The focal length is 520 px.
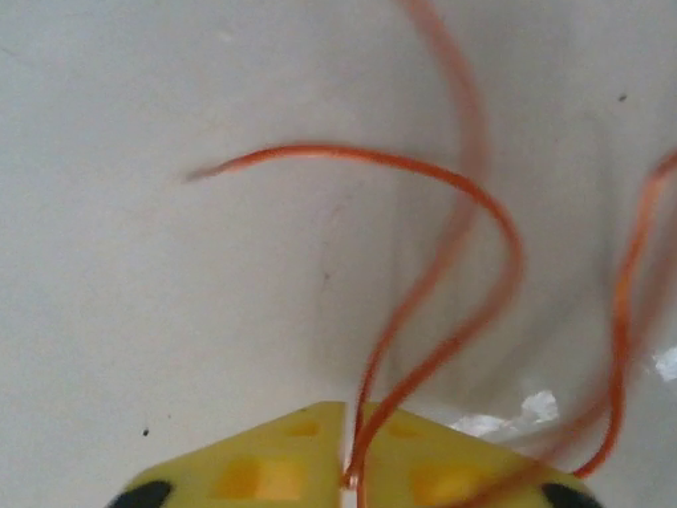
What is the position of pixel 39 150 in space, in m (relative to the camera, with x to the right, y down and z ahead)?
(-0.058, -0.020, 0.101)

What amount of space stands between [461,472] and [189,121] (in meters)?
0.072

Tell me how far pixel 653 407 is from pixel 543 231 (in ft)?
0.123

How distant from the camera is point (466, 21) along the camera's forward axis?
77 mm

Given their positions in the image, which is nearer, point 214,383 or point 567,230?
point 567,230

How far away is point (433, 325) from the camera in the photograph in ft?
0.308

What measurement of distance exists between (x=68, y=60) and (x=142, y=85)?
0.60 inches

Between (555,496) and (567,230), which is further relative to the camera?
(567,230)

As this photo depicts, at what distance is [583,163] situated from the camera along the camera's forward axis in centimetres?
8.0

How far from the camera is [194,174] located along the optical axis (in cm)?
9.5

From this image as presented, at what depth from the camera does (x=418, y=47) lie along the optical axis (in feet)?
0.261

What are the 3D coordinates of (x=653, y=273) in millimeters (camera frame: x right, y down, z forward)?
(51, 3, 82)

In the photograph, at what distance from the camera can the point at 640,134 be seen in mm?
76

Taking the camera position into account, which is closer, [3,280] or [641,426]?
[641,426]

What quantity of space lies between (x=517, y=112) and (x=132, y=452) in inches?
4.29

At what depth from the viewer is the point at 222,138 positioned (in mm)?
92

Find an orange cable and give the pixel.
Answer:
(458, 182)

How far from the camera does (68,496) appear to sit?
13.0 cm
